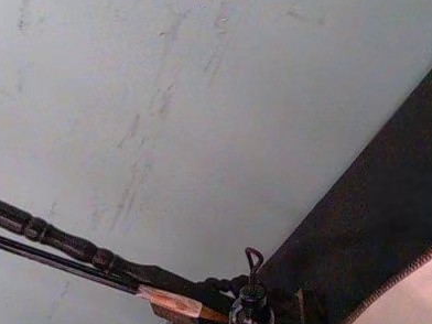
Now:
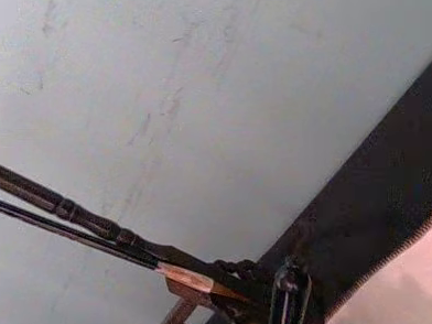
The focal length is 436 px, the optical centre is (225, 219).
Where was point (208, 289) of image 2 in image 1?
[196, 313]
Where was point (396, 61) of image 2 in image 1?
[408, 49]
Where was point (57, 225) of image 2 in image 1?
[26, 247]
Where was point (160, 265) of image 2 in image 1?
[141, 288]
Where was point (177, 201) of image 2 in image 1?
[173, 205]
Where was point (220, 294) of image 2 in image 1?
[209, 319]
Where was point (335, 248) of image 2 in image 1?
[341, 259]
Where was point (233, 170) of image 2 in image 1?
[231, 172]
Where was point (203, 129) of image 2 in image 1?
[197, 129]
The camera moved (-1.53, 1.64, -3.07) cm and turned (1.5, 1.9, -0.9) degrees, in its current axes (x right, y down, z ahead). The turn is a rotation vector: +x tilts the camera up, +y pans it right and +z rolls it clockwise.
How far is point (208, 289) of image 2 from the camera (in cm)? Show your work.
In image 1: (196, 313)
Lens distortion: small
With the camera's turn undone = (196, 313) rotated by (-1.5, -1.9, 0.9) degrees = (180, 325)
Parallax in y = 325 - 289 = 36 px
Pixels from centre = 325 - 219 = 106 px
Depth = (focal length × move down - pixels from centre × move ahead) / parallax = (436 × 1.64 - 106 × (-3.07)) / 36 = (715.04 - (-325.42)) / 36 = 1040.46 / 36 = 28.9 cm
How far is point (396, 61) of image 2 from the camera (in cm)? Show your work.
In image 1: (408, 49)
Lens distortion: small
With the camera's turn undone = (408, 49) rotated by (-1.5, -1.9, 0.9) degrees = (392, 67)
Parallax in y = 67 - 61 = 6 px, too small to triangulate
Estimated depth ≈ 36.3 cm
